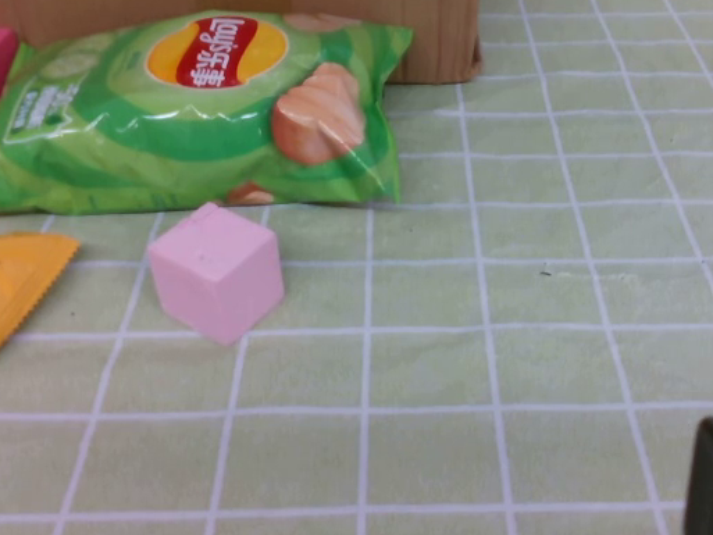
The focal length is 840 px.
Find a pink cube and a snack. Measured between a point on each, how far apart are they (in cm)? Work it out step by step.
Pink cube: at (216, 268), depth ~ 31.7 cm
Snack: at (11, 292), depth ~ 33.3 cm
Gap in the image plane ~ 8.4 cm
Depth gap = 33.3 - 31.7 = 1.6 cm
Total distance = sqrt(gap in the image plane**2 + depth gap**2) = sqrt(8.4**2 + 1.6**2) = 8.6 cm
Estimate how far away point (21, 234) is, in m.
0.356
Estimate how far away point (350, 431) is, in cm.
30.6
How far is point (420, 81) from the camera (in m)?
0.488
